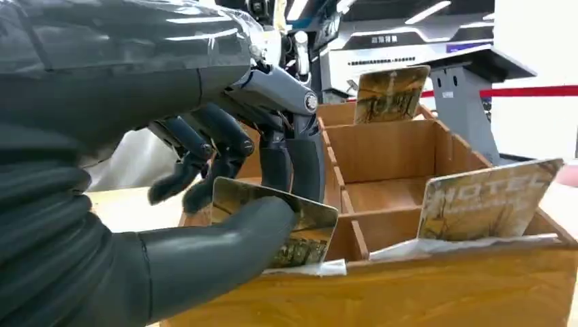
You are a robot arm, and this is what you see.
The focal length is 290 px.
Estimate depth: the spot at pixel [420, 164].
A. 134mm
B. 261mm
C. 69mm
B. 261mm
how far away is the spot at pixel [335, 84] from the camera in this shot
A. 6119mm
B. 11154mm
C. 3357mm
A. 6119mm
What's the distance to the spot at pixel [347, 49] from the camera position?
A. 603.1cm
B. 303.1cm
A. 603.1cm
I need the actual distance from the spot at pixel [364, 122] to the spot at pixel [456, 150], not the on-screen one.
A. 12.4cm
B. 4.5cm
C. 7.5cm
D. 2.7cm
C. 7.5cm
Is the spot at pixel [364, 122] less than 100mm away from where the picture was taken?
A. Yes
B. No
B. No
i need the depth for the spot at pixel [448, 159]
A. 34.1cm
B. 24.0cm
B. 24.0cm
